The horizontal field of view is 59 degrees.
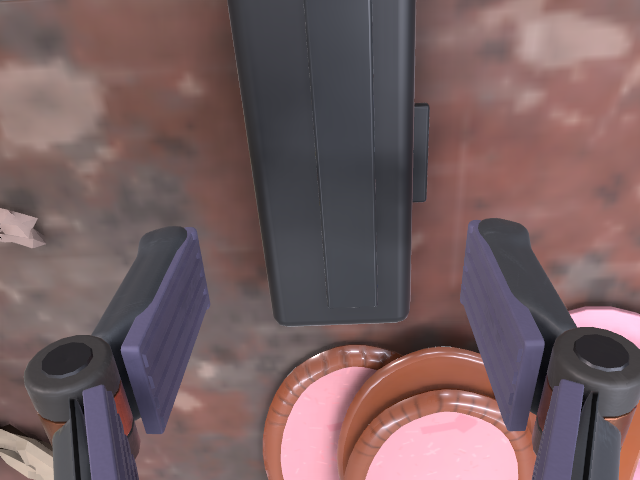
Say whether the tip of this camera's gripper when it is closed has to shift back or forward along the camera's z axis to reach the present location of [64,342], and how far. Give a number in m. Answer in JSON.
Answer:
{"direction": "back", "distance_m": 0.033}

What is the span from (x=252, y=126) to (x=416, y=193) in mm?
52

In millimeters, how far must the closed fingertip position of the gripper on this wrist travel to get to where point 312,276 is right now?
39

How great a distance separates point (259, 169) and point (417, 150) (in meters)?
0.045

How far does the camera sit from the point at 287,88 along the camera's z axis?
5.66 inches

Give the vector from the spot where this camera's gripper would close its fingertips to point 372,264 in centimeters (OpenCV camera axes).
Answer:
(1.3, -0.4, 3.4)

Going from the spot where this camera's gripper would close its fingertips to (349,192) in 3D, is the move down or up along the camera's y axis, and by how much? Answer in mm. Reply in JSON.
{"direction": "up", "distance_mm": 25}

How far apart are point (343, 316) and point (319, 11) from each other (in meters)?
0.094

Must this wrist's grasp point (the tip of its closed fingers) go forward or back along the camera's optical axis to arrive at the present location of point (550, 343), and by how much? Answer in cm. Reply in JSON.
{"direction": "back", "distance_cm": 3.1}

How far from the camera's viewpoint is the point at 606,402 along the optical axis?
0.299 feet

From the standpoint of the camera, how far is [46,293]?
216 millimetres

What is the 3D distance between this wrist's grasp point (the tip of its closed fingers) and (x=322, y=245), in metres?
0.034

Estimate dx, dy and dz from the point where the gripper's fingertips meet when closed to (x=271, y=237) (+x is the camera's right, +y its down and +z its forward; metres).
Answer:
(-0.017, -0.012, 0.032)

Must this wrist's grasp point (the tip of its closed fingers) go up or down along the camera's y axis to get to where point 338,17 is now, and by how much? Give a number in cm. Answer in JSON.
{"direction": "up", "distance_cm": 6.4}

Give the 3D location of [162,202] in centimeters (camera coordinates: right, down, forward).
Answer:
(-5.4, -1.3, 19.4)

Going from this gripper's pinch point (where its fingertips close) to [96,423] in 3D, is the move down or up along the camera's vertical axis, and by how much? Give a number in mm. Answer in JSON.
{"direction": "down", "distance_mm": 18}

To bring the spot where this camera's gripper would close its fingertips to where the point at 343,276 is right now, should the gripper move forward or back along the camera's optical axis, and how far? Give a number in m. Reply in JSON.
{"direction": "forward", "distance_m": 0.037}

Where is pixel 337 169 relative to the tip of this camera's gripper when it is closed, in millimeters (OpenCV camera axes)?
(2, -30, 18)

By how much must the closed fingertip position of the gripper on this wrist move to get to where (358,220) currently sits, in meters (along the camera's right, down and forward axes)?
(0.008, -0.017, 0.026)

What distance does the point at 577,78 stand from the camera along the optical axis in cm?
16.8
